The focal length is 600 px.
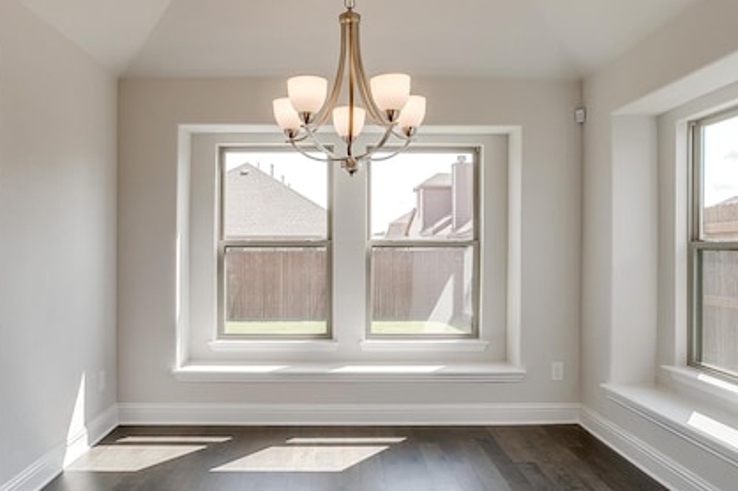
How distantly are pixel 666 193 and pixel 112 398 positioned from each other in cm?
395

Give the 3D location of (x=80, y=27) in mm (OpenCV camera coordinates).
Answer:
(-1641, -1238, 3372)

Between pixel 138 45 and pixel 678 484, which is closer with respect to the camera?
pixel 678 484

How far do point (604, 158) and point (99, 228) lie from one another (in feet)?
11.0

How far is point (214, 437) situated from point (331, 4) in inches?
113

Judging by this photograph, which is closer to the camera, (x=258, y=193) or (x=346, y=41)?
(x=346, y=41)

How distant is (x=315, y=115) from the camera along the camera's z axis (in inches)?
92.9

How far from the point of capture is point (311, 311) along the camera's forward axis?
469 centimetres

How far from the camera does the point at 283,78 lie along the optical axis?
13.7ft

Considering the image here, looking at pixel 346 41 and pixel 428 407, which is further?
pixel 428 407

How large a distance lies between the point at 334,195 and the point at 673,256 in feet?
7.81

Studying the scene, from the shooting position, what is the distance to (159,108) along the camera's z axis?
4214 mm

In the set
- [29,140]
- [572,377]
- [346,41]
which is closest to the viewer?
[346,41]

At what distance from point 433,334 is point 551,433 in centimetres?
112

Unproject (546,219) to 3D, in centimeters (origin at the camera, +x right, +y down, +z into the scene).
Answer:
(128, -19, 436)

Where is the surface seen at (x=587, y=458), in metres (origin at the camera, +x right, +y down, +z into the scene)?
(1.32, 1.29, 3.67)

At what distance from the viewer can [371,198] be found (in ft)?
15.4

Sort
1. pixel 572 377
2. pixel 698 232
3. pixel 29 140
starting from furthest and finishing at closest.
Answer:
pixel 572 377, pixel 698 232, pixel 29 140

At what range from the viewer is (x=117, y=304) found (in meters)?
4.20

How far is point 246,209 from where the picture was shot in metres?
4.67

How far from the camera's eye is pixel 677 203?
376 centimetres

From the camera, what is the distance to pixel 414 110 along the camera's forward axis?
250cm

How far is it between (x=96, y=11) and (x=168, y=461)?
262 centimetres
